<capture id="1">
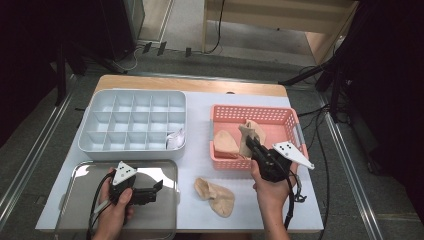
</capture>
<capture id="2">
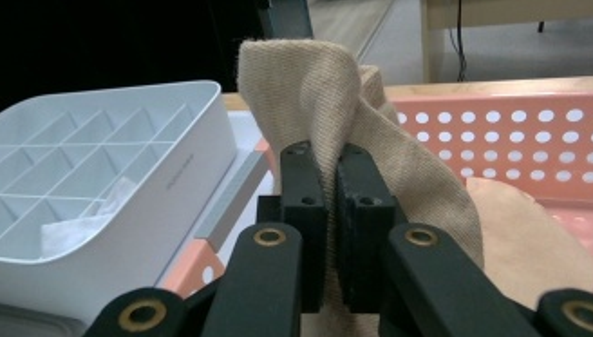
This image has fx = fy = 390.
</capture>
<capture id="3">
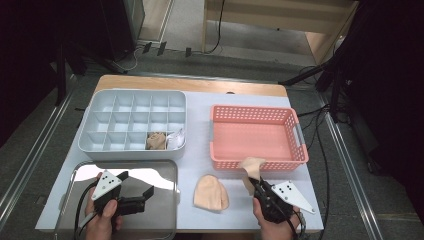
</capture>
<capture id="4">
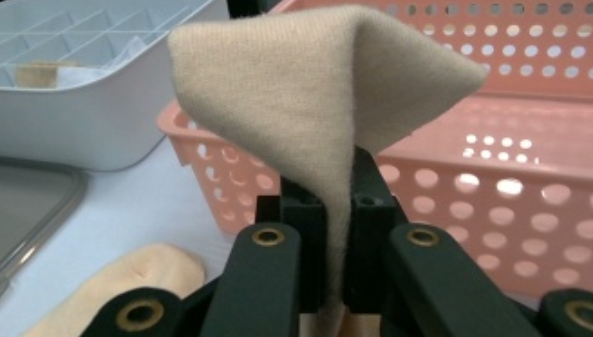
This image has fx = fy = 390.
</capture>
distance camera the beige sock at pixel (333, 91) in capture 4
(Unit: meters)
Roughly 0.080 meters.

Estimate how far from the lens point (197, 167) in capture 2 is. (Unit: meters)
About 0.347 meters.

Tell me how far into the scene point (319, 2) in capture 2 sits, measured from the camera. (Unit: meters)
Close to 3.244 meters.

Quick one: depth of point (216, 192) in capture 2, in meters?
I'd estimate 0.379 meters.

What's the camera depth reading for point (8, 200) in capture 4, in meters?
Maybe 0.290 meters.

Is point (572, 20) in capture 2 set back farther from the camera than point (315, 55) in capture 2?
Yes

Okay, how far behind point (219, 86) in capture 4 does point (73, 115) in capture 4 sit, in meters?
About 0.188 meters.

